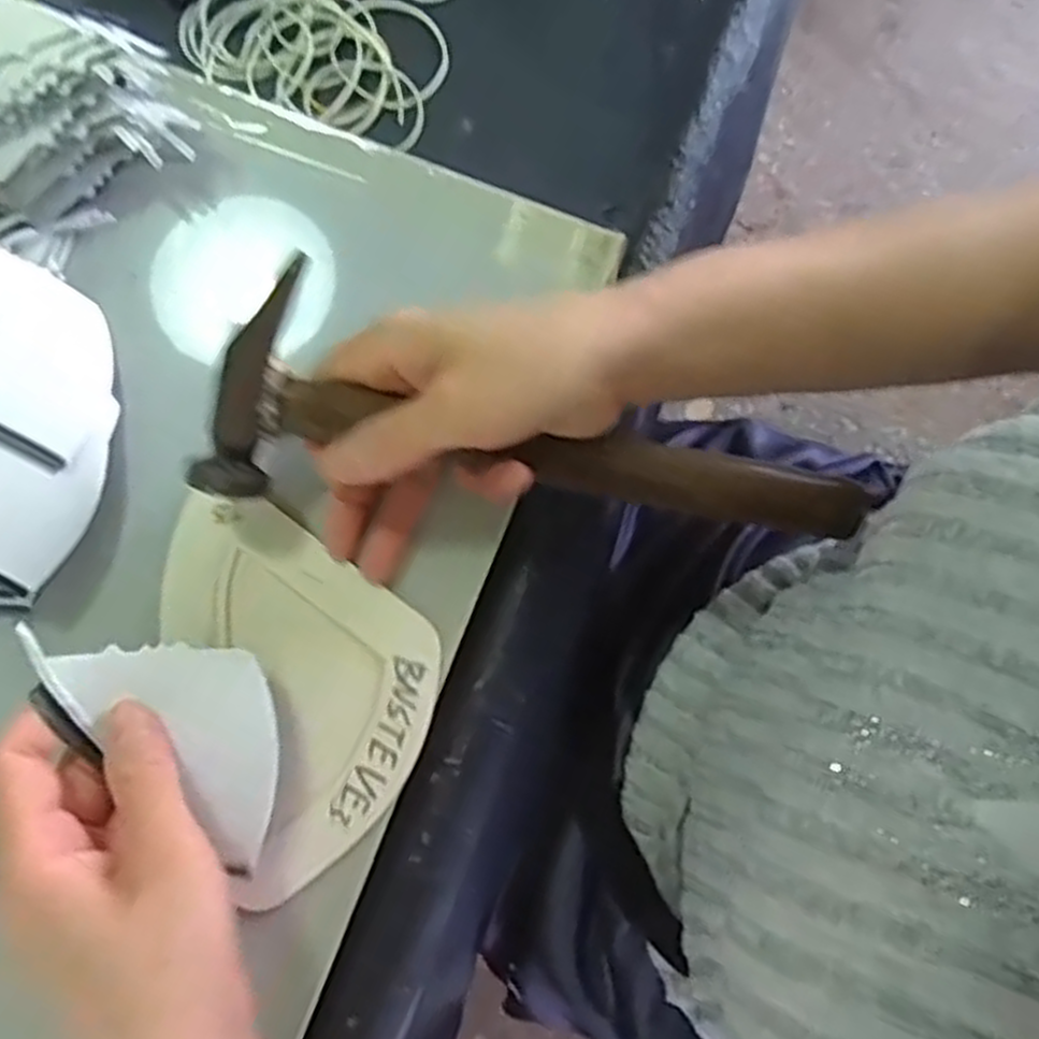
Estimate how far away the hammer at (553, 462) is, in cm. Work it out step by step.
Opposite edges: (200, 458), (880, 505)
Actual size across the line of sight ~ 24.8 cm
Apparent size = sqrt((880 - 200)**2 + (505 - 458)**2) = 682 px
Focal length ~ 860 px
Depth = focal length * actual size / apparent size = 860 * 24.8 / 682 = 31.3 cm
